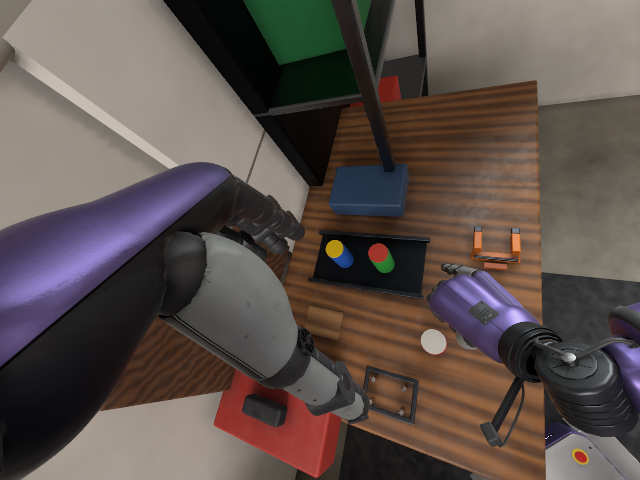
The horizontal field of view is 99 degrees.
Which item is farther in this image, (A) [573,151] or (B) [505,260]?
(A) [573,151]

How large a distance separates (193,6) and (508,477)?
131.9 cm

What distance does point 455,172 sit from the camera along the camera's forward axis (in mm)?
1002

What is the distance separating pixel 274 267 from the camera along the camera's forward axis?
106.7 centimetres

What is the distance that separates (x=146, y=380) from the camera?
2.086 ft

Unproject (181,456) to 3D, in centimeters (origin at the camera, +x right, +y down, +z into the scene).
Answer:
(-43.2, 67.5, 84.8)

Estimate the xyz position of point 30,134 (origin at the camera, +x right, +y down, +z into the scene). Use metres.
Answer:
(-0.530, -0.193, 0.498)

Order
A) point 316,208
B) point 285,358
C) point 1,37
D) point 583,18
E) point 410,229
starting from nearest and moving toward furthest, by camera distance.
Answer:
point 285,358 → point 1,37 → point 410,229 → point 316,208 → point 583,18

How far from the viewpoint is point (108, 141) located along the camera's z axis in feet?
1.998

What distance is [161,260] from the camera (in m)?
0.107

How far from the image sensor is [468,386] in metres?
0.760

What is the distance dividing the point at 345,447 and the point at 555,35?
2.484 meters

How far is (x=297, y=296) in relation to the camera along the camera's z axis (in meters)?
1.066

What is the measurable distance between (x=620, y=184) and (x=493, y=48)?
102.2 cm

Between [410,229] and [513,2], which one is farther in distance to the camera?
[513,2]

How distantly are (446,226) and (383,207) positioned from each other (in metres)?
0.225

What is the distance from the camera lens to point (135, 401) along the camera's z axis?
0.616 metres

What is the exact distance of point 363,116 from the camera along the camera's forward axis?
1.276 meters

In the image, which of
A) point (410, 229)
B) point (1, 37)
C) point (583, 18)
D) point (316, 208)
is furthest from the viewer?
point (583, 18)

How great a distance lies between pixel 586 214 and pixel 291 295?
166.4 centimetres

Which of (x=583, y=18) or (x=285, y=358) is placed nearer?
(x=285, y=358)

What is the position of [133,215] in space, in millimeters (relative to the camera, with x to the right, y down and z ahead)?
(-73, -10, 107)

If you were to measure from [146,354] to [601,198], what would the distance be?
218.2cm
